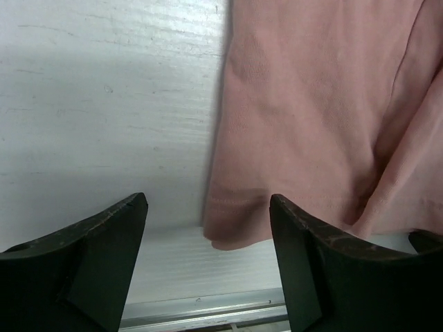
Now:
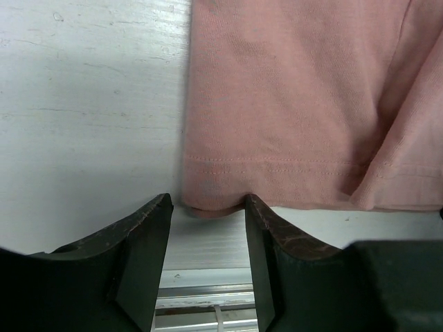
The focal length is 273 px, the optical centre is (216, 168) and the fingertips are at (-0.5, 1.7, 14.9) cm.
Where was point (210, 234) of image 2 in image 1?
[230, 264]
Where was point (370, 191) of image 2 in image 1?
[369, 224]
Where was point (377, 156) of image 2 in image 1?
[375, 194]
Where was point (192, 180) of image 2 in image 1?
[216, 220]
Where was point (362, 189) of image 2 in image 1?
[362, 221]
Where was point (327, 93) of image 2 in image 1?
[333, 141]
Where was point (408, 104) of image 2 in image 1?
[399, 154]
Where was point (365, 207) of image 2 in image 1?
[365, 236]
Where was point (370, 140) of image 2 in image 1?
[368, 178]
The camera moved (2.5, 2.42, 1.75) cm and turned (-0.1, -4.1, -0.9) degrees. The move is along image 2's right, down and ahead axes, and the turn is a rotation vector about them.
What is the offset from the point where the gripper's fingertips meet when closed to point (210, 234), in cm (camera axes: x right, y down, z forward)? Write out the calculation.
In image 1: (230, 264)
Lens distortion: small
Corrected for the turn = (230, 264) rotated by (0.1, 4.1, 0.9) degrees = (248, 264)
Shift in x = 248 - 210 = 38 px
Pixels from centre = 248 - 216 = 32 px
Depth = (focal length * move right - pixels from centre * move ahead) / shift = (273 * 2.5 - 32 * 1.75) / 38 = (682.5 - 56) / 38 = 626.5 / 38 = 16.5 cm
Right of the camera = (x - centre x) * depth / focal length = (210 - 216) * 16.5 / 273 = -0.4 cm
Down from the camera = (y - centre y) * depth / focal length = (234 - 168) * 16.5 / 273 = 4.0 cm
From the fingertips = (right, down, depth) - fingertips = (-0.4, 4.0, 16.5) - (-0.5, 1.7, 14.9) = (0.1, 2.3, 1.6) cm
Would the fingertips close on that exact spot? no
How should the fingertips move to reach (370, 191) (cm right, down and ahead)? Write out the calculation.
In image 1: (369, 224)
Lens distortion: small
Corrected for the turn = (369, 224) rotated by (0.1, 4.1, 0.9) degrees = (395, 229)
Shift in y = 229 - 191 = 38 px
Pixels from centre = 229 - 168 = 61 px
Depth = (focal length * move down - pixels from centre * move ahead) / shift = (273 * 2.42 - 61 * 1.75) / 38 = (660.66 - 106.75) / 38 = 553.91 / 38 = 14.6 cm
Right of the camera ≈ 8.4 cm
Down from the camera ≈ 1.3 cm
From the fingertips = (right, down, depth) - fingertips = (8.4, 1.3, 14.6) - (-0.5, 1.7, 14.9) = (8.9, -0.4, -0.3) cm
Would the fingertips close on that exact spot? no
